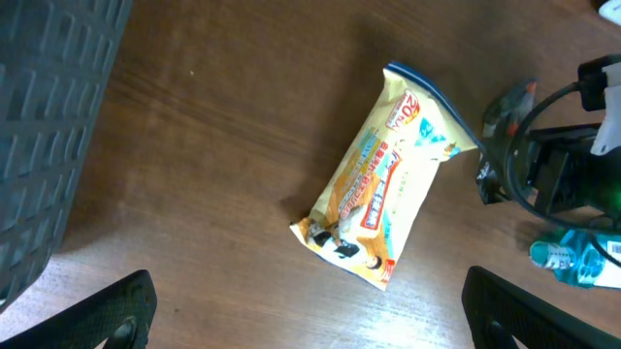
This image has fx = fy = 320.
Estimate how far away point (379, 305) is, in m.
0.379
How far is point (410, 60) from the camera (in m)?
0.338
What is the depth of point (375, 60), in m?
0.332
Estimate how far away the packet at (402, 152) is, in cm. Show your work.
Physical size: about 19.7 cm
Opposite edges: (335, 265), (439, 92)
Size in pixels = sqrt((439 - 335)^2 + (265 - 92)^2) = 202 px
Depth = focal length * physical size / size in pixels = 320 * 19.7 / 202 = 31.2 cm
